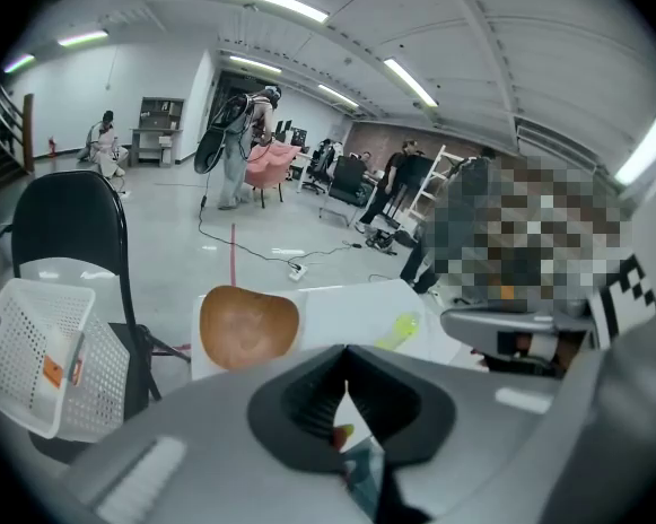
Q1. farther from camera: the point at [318, 378] or the bowl @ [247, 324]? Tell me briefly.
A1. The more distant is the bowl @ [247, 324].

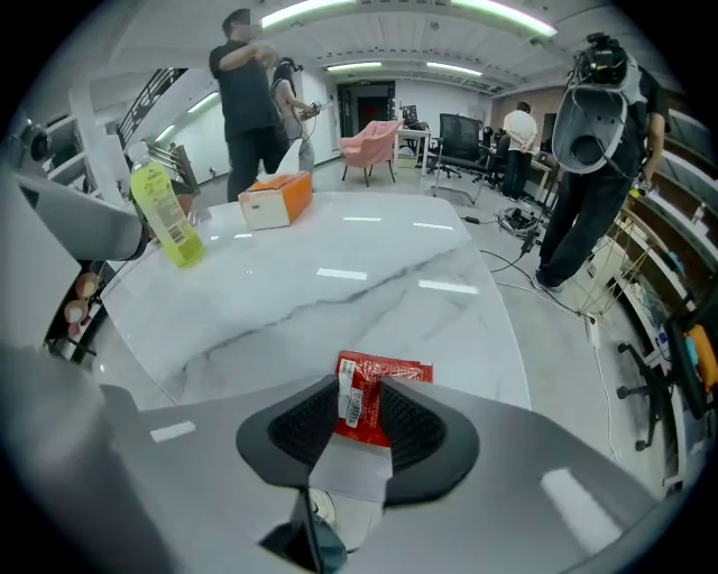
Q2. farther from camera: the pink armchair @ [369, 145] or the point at [486, 303]? Tell me briefly.
A2. The more distant is the pink armchair @ [369, 145].

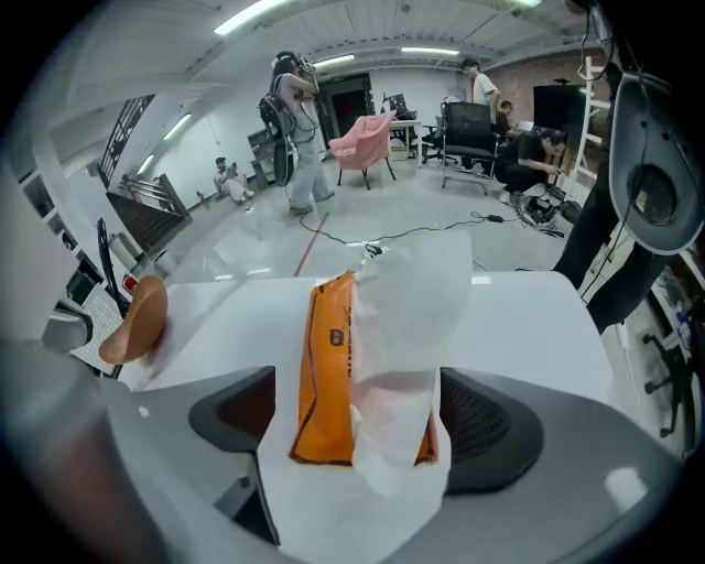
Q3. farther from camera: the pack @ [327, 375] or the point at [390, 246]? Tell me briefly.
A3. The more distant is the point at [390, 246].

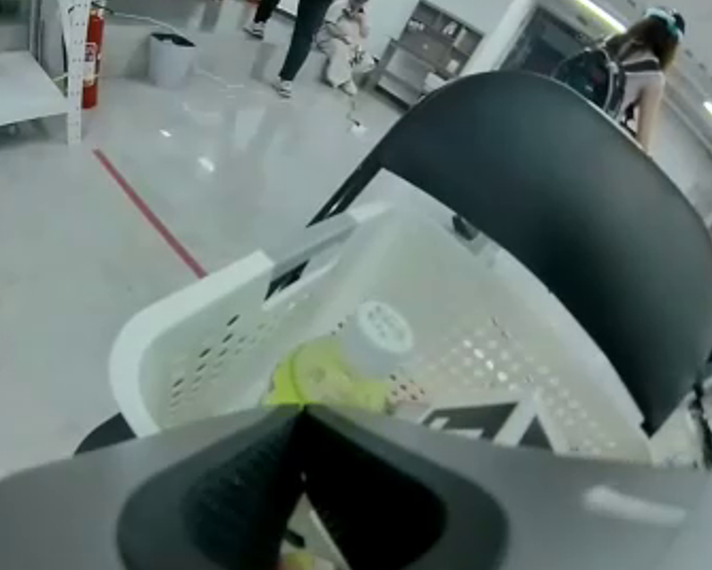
Q4. farther from camera: the point at [143, 154] or the bottle @ [330, 381]? Tell me briefly.
A4. The more distant is the point at [143, 154].

